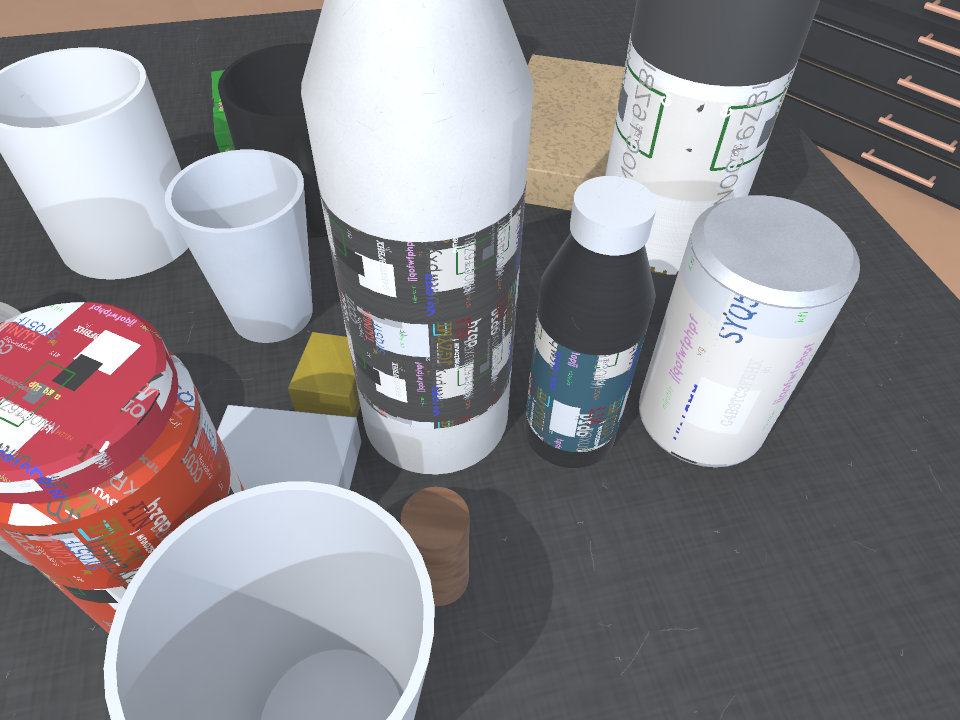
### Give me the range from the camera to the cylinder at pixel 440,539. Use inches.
Somewhere near 11 inches.

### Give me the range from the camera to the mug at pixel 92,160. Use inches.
Somewhere near 15 inches.

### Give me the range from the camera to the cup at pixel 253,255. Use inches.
Somewhere near 14 inches.

